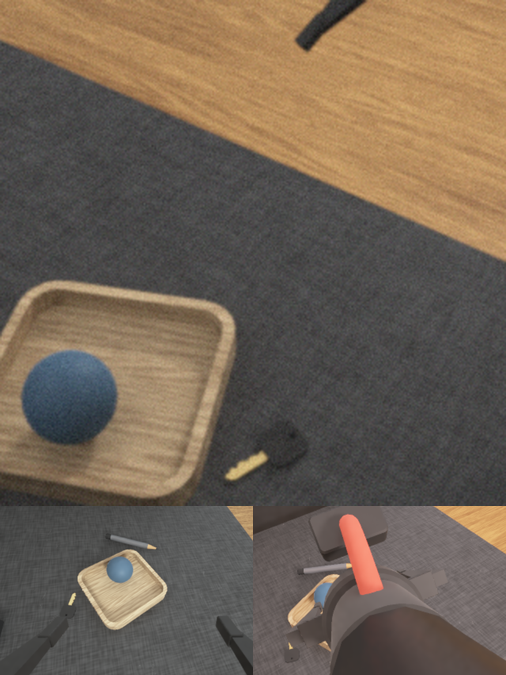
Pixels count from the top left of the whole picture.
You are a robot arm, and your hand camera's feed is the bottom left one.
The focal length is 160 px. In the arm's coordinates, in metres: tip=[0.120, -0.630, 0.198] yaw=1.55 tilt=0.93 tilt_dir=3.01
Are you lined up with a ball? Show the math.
Ball: at (120, 570)
Spot straight below the gripper: (131, 658)
Gap right in the image ≈ -0.034 m
Gap up in the image ≈ 0.154 m
Image right, in the arm's axes = (cos(yaw), sin(yaw)) = (cos(1.55), sin(1.55)) = (0.021, 1.000)
Image up, in the arm's axes = (-sin(yaw), cos(yaw)) = (-1.000, 0.021)
Move = gap right × image right + gap up × image up = -0.034 × (0.021, 1.000) + 0.154 × (-1.000, 0.021) = (-0.155, -0.031) m
New position = tip + move = (0.120, -0.630) + (-0.155, -0.031) = (-0.035, -0.661) m
Distance to move = √((-0.155)² + (-0.031)²) = 0.158 m
Lined up (within 0.02 m)? 0.158 ≥ 0.02, so no
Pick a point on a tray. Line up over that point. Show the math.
Tray: at (123, 593)
Spot straight below the gripper: (131, 658)
Gap right in the image ≈ -0.026 m
Gap up in the image ≈ 0.128 m
Image right, in the arm's axes = (cos(yaw), sin(yaw)) = (cos(1.55), sin(1.55)) = (0.021, 1.000)
Image up, in the arm's axes = (-sin(yaw), cos(yaw)) = (-1.000, 0.021)
Move = gap right × image right + gap up × image up = -0.026 × (0.021, 1.000) + 0.128 × (-1.000, 0.021) = (-0.129, -0.023) m
New position = tip + move = (0.120, -0.630) + (-0.129, -0.023) = (-0.009, -0.653) m
Distance to move = √((-0.129)² + (-0.023)²) = 0.131 m
Lined up before the move (within 0.02 m)? 0.131 ≥ 0.02, so no
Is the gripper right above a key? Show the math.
Key: at (69, 608)
Spot straight below the gripper: (131, 658)
Gap right in the image ≈ -0.129 m
Gap up in the image ≈ 0.087 m
Image right, in the arm's axes = (cos(yaw), sin(yaw)) = (cos(1.55), sin(1.55)) = (0.021, 1.000)
Image up, in the arm's axes = (-sin(yaw), cos(yaw)) = (-1.000, 0.021)
Move = gap right × image right + gap up × image up = -0.129 × (0.021, 1.000) + 0.087 × (-1.000, 0.021) = (-0.090, -0.127) m
New position = tip + move = (0.120, -0.630) + (-0.090, -0.127) = (0.030, -0.757) m
Distance to move = √((-0.090)² + (-0.127)²) = 0.156 m
Lined up (within 0.02 m)? 0.156 ≥ 0.02, so no
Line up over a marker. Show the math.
Marker: at (129, 541)
Spot straight below the gripper: (131, 658)
Gap right in the image ≈ -0.024 m
Gap up in the image ≈ 0.275 m
Image right, in the arm's axes = (cos(yaw), sin(yaw)) = (cos(1.55), sin(1.55)) = (0.021, 1.000)
Image up, in the arm's axes = (-sin(yaw), cos(yaw)) = (-1.000, 0.021)
Move = gap right × image right + gap up × image up = -0.024 × (0.021, 1.000) + 0.275 × (-1.000, 0.021) = (-0.276, -0.018) m
New position = tip + move = (0.120, -0.630) + (-0.276, -0.018) = (-0.156, -0.648) m
Distance to move = √((-0.276)² + (-0.018)²) = 0.277 m
Lined up before the move (within 0.02 m)? 0.277 ≥ 0.02, so no
